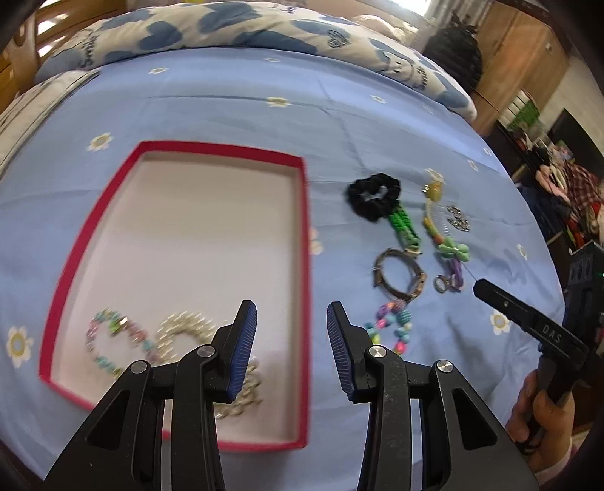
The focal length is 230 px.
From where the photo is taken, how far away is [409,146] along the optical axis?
16.26 inches

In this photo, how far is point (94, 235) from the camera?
169 mm

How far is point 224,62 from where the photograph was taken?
450mm

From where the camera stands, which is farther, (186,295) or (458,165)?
(458,165)

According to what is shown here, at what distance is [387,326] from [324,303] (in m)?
0.068

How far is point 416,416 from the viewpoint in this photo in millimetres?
151

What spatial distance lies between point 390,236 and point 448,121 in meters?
0.804

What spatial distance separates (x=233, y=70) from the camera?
1.407 ft

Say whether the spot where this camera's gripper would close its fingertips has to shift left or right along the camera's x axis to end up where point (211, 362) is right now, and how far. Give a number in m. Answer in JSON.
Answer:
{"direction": "left", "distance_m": 0.028}

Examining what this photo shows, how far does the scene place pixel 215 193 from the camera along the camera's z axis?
0.239 metres

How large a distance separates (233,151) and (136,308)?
0.664 ft

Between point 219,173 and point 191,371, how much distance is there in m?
0.235

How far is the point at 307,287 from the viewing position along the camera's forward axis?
0.179 m

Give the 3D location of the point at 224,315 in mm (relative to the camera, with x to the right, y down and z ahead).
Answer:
(-53, 54, 176)

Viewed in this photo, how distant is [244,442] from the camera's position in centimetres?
12.3

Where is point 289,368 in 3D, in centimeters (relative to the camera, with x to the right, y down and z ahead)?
(-0.1, 9.2, 16.3)

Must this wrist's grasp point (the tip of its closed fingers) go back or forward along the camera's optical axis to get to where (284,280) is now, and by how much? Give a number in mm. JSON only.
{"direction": "forward", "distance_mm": 73}

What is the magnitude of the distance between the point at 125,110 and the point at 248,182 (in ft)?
1.012

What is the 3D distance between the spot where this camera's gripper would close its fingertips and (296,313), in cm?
6.2

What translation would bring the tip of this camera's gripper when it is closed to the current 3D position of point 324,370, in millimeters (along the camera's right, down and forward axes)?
(28, 64, 38)

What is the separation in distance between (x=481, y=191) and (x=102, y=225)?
740mm

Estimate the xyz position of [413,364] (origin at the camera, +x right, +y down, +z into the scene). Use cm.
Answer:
(4.7, 4.4, 7.2)

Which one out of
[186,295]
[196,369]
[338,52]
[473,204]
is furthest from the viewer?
[338,52]

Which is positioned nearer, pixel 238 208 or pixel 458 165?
pixel 238 208

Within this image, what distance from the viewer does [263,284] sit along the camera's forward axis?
198mm

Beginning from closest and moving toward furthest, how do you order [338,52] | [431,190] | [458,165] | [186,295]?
1. [186,295]
2. [431,190]
3. [458,165]
4. [338,52]

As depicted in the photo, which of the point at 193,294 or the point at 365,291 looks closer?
the point at 193,294
